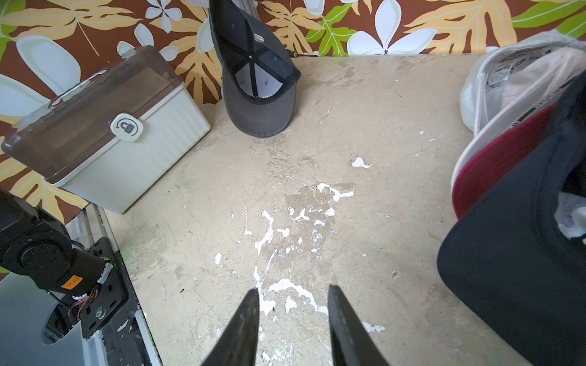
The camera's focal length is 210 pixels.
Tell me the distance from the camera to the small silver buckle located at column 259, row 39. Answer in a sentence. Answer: The small silver buckle located at column 259, row 39 sits about 41.8 cm away.
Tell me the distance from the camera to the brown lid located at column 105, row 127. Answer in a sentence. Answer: The brown lid located at column 105, row 127 sits about 42.4 cm away.
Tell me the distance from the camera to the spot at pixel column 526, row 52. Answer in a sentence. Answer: The spot at pixel column 526, row 52 sits about 25.5 cm away.
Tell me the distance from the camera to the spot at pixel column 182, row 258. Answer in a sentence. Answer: The spot at pixel column 182, row 258 sits about 35.6 cm away.
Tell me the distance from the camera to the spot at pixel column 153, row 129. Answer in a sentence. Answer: The spot at pixel column 153, row 129 sits about 47.9 cm away.
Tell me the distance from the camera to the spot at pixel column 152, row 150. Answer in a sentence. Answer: The spot at pixel column 152, row 150 sits about 49.2 cm away.
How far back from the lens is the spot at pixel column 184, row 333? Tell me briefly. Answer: About 27.9 cm.
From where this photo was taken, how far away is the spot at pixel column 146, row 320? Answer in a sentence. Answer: It's roughly 31.0 cm from the lens.
